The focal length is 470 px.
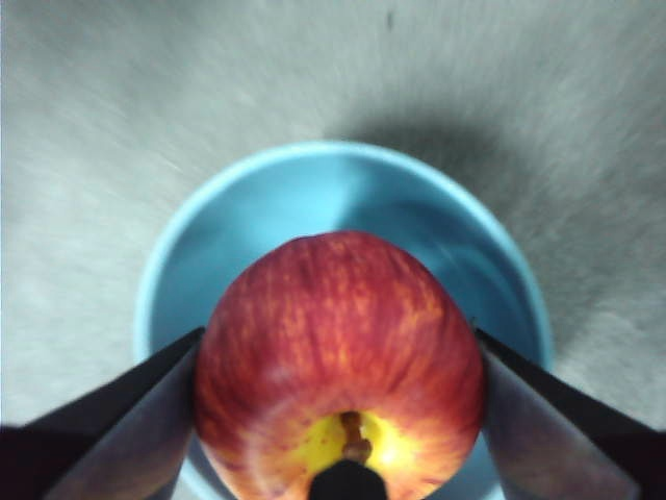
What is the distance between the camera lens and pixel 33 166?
222 mm

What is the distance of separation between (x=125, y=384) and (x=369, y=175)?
8.8 centimetres

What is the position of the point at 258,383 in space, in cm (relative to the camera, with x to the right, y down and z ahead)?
(-1.6, 2.6, 9.1)

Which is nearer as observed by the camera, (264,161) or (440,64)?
(264,161)

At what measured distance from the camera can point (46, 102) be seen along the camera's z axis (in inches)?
8.55

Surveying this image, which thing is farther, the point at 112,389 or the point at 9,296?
the point at 9,296

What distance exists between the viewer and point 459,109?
172 millimetres

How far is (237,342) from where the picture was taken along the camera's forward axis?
0.312ft

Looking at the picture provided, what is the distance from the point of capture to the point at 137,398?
0.292ft

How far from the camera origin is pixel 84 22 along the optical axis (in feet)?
0.686

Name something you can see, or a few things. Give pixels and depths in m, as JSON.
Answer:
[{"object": "blue bowl", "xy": [312, 198], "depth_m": 0.173}]

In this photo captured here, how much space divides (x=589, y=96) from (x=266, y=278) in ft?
0.431

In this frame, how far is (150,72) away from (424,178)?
142mm

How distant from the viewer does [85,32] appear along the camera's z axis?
209mm

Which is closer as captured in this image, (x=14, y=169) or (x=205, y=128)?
(x=205, y=128)

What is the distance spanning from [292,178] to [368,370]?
0.259 feet

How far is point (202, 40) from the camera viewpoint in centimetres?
19.5

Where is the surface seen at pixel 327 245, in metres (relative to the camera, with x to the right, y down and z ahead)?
(-0.003, -0.001, 0.107)
